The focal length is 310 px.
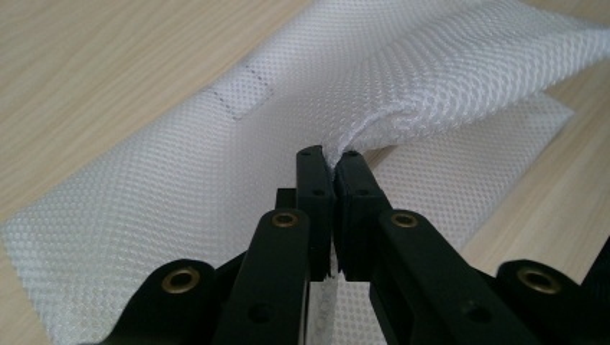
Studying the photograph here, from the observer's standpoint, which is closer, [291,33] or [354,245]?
[354,245]

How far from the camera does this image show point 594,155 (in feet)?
0.726

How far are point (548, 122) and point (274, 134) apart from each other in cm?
19.5

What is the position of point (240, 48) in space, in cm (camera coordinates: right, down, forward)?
(-5.0, -9.7, 24.2)

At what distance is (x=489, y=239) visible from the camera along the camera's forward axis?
0.198 meters

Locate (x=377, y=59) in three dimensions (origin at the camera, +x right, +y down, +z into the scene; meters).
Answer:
(0.039, -0.061, 0.167)

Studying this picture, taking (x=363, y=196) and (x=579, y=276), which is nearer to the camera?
(x=363, y=196)

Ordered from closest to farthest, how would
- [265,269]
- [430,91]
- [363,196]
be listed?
[265,269], [363,196], [430,91]

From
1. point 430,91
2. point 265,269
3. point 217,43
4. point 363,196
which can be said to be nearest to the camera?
point 265,269

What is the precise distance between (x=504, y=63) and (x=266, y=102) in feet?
0.471

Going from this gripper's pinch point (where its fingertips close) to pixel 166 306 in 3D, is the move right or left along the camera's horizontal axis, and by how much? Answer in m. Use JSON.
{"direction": "left", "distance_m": 0.034}

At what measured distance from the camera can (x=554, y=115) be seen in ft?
0.730

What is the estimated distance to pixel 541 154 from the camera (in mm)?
220

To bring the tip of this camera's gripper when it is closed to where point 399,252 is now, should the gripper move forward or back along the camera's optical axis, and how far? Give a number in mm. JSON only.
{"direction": "back", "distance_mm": 46}

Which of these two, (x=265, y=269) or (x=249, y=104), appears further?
(x=249, y=104)

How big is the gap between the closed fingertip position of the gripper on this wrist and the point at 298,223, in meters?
0.040

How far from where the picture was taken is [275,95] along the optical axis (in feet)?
0.728

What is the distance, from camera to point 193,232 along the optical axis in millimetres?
190

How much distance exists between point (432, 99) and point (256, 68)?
14.3 centimetres

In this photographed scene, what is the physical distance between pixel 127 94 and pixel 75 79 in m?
0.041

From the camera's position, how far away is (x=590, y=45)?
148 mm

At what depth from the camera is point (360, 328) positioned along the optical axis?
0.169 metres

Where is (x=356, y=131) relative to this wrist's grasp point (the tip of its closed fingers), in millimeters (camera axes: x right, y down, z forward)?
(10, -18, 9)

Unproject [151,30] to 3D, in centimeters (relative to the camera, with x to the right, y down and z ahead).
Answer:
(-12.1, -11.2, 24.4)

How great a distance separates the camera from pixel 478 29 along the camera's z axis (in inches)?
6.25

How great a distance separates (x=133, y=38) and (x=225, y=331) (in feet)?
0.861

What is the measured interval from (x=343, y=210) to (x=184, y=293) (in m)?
0.045
